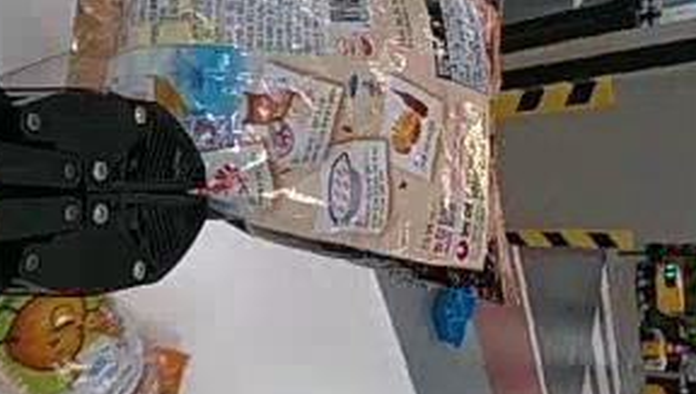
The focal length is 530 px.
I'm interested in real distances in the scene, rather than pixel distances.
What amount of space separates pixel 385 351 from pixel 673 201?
5.902 ft

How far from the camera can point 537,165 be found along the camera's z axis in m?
2.12

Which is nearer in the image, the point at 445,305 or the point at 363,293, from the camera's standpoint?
the point at 363,293

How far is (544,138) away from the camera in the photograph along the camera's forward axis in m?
2.06

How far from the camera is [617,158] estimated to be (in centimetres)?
195.3

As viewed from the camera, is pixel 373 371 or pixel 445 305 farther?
pixel 445 305

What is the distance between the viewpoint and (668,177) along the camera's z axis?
190.2 centimetres

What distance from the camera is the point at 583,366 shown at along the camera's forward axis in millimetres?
5273

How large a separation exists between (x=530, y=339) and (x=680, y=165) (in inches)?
84.42

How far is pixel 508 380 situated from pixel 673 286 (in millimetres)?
6803

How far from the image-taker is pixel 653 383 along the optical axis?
30.083 ft

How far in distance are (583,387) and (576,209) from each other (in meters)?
3.90

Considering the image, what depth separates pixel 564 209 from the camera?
216.4 centimetres

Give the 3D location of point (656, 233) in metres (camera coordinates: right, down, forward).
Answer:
(1.222, 0.144, 2.027)

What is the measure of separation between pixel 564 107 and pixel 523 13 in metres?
2.30

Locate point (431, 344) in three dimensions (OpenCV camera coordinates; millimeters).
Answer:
(374, 659, 2341)

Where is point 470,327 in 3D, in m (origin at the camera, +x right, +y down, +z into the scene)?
(0.638, 0.681, 2.723)

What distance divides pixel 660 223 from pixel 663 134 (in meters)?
0.38

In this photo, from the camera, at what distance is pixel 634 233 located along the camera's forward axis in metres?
2.07

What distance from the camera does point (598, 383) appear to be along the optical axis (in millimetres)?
5987
